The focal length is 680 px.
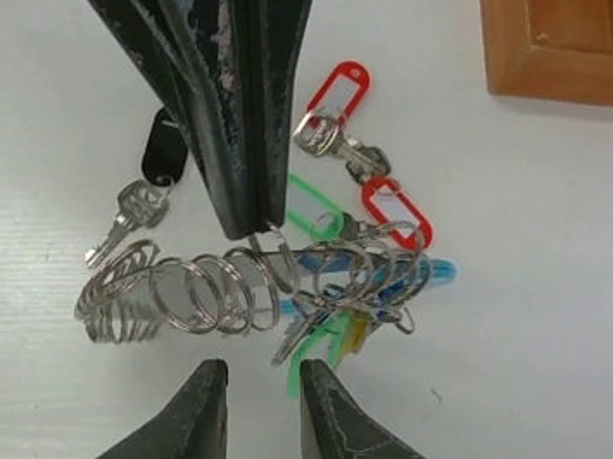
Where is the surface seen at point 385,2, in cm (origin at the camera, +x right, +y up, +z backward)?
(4.7, 13.5, -42.2)

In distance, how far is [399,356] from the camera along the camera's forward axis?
1.149 ft

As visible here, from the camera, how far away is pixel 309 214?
0.363 metres

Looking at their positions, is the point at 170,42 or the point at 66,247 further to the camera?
the point at 66,247

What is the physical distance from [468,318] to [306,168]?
12.0 centimetres

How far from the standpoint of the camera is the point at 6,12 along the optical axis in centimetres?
36.8

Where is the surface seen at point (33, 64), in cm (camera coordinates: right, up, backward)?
(-14.6, 8.8, -36.1)

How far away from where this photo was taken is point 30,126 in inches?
13.76

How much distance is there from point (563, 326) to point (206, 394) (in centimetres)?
30.8

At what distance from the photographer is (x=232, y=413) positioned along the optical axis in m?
0.322

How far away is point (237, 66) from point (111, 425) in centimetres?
23.2

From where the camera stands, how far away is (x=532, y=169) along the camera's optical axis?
0.406m

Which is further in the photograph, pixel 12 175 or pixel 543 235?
pixel 543 235

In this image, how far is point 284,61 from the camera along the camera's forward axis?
0.429ft

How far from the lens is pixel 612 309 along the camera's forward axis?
0.386 metres

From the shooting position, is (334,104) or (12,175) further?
(334,104)

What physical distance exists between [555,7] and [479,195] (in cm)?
14.4

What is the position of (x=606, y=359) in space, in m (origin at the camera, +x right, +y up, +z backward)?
(0.166, -0.073, -0.375)

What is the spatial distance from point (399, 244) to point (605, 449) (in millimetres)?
156

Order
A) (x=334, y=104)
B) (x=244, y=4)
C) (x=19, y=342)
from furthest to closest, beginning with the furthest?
(x=334, y=104) > (x=19, y=342) > (x=244, y=4)

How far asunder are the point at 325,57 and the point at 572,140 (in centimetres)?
15.7

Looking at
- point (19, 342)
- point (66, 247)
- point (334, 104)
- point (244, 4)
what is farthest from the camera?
point (334, 104)

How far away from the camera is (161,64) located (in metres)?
0.155
